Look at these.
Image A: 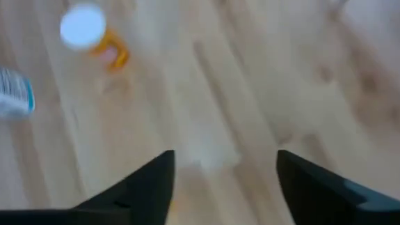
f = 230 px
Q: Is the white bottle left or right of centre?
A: left
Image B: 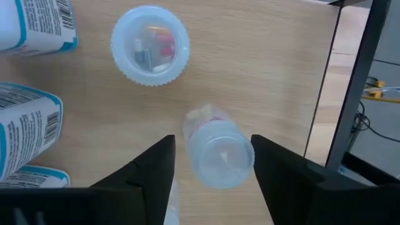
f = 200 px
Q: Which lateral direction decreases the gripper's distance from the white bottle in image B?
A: left
